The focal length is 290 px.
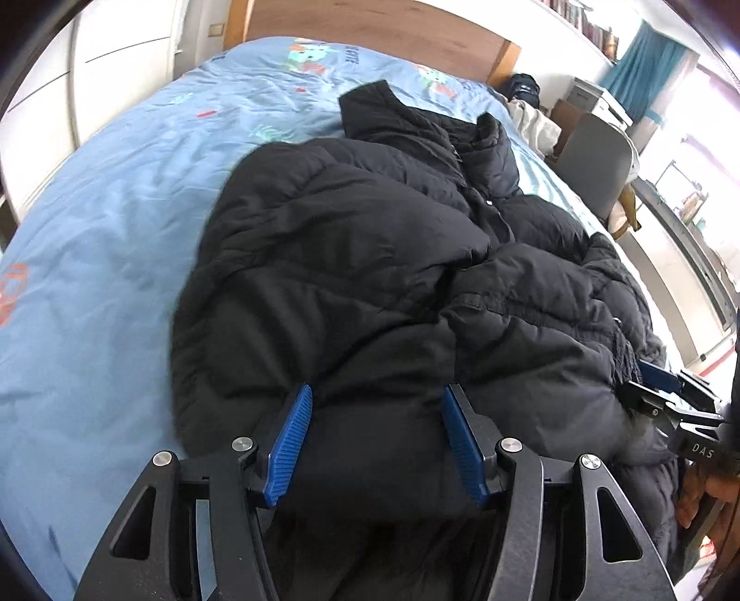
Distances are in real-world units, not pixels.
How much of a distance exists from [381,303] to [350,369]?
33 mm

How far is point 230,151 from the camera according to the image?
308 millimetres

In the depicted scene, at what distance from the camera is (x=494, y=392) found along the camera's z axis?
120mm

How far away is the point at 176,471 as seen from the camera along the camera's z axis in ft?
0.183

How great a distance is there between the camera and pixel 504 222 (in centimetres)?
27.9

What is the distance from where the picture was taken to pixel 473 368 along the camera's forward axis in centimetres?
12.4

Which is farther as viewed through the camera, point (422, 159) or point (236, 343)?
point (422, 159)

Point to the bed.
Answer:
(115, 230)

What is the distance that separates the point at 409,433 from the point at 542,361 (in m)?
0.075

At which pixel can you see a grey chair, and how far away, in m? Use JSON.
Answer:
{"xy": [596, 162], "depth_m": 0.898}

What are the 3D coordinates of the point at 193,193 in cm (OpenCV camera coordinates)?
(-20.1, -13.4, 24.7)

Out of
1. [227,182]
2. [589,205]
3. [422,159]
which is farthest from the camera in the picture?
[589,205]

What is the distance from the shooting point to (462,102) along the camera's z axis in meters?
0.892

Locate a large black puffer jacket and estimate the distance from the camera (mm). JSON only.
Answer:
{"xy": [370, 258], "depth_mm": 136}

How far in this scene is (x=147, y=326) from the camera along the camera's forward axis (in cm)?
16.4

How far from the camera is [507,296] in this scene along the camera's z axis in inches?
5.29

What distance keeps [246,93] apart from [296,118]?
27.2 cm

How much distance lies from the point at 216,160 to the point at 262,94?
0.394 m

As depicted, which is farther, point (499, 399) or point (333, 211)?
point (333, 211)

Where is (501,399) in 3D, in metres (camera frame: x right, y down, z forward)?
(0.058, 0.039, 0.118)
